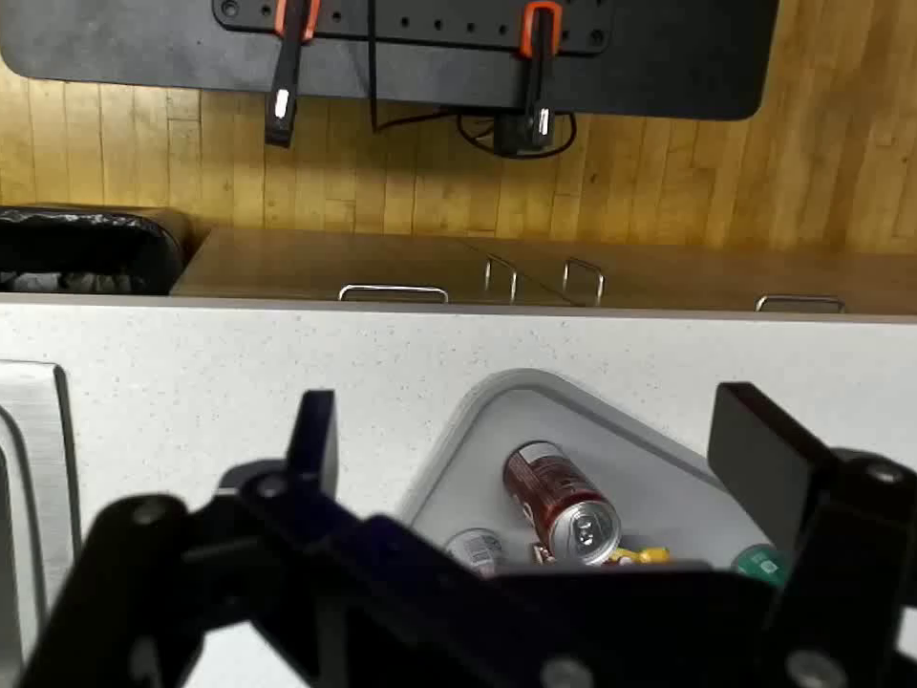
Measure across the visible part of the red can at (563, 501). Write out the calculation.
Actual span: about 5.2 cm
Endpoints: (535, 528), (588, 480)
Span in pixels = sqrt((588 - 535)^2 + (528 - 480)^2) = 72 px
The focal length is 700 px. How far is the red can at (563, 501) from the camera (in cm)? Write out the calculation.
Distance from the camera = focal length * actual span / span in pixels = 700 * 5.2 / 72 = 50.6 cm
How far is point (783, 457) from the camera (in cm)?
12.8
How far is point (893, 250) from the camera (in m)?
1.579
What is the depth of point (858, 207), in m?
1.537
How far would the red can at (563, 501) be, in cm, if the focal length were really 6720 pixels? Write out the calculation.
Distance from the camera = focal length * actual span / span in pixels = 6720 * 5.2 / 72 = 485.3 cm
